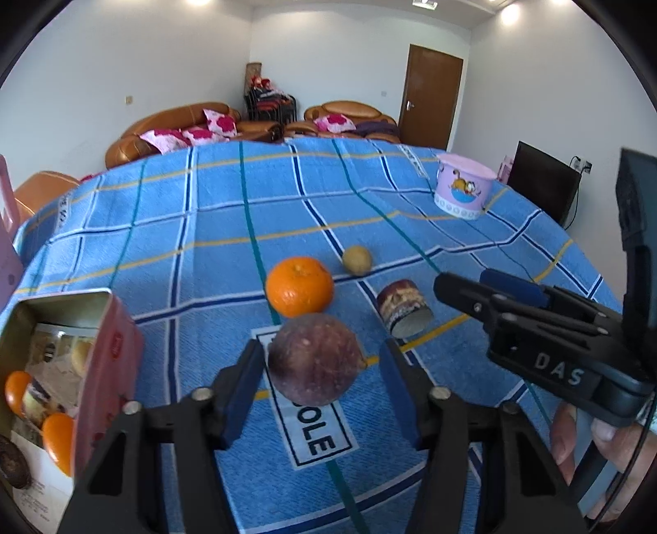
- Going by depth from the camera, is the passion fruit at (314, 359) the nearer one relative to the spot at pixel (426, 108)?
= Yes
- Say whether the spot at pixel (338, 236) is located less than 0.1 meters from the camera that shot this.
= No
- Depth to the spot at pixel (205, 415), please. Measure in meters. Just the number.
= 0.066
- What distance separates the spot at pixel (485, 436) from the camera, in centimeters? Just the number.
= 5.6
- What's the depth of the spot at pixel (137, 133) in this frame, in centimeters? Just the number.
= 151.1
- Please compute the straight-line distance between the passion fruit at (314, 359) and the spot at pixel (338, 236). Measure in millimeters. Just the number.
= 171
